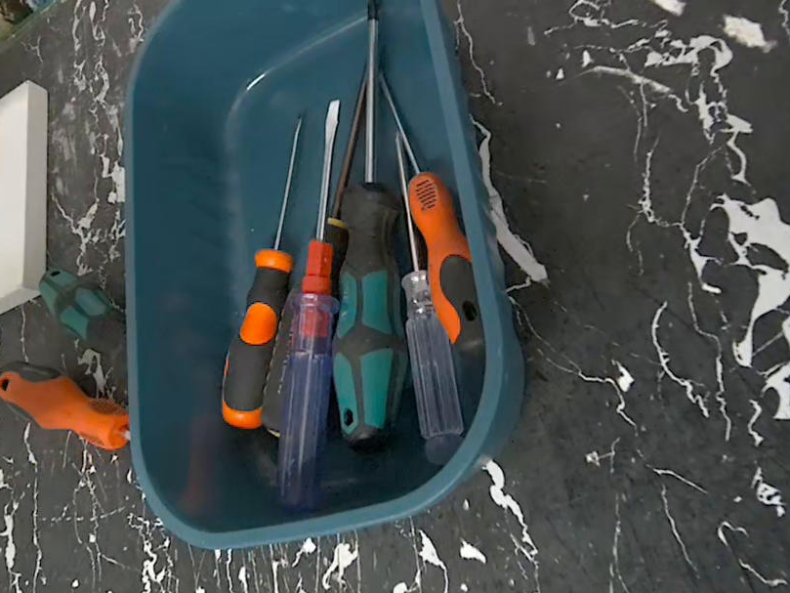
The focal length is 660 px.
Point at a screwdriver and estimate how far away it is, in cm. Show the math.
Location: (250, 349)
Endpoints: (236, 426), (300, 118)
Size in pixels = √((300 − 236)² + (426 − 118)²) = 315 px
True size ≈ 15.4 cm
Distance from the camera = focal length × true size / size in pixels = 660 × 15.4 / 315 = 32.3 cm
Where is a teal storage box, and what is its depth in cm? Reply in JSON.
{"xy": [250, 52], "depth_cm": 35.5}
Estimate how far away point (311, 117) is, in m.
0.352
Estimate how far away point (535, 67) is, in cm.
29.7
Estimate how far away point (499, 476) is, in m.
0.263
